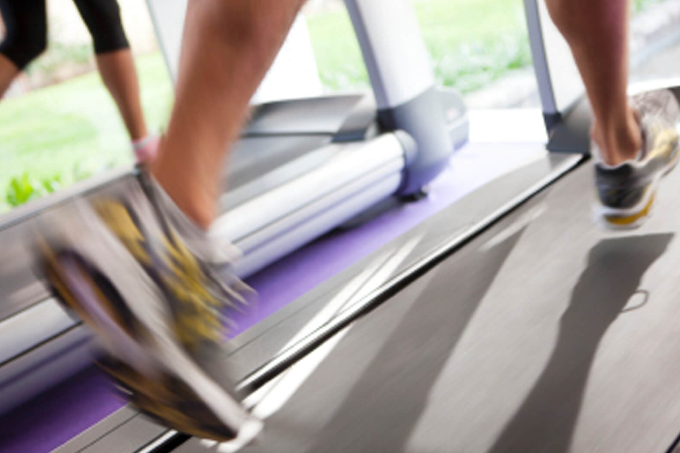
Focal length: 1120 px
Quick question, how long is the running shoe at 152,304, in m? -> 0.264 m.
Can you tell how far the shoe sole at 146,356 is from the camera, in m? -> 1.061 m.
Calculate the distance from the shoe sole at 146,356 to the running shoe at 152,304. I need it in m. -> 0.050 m.
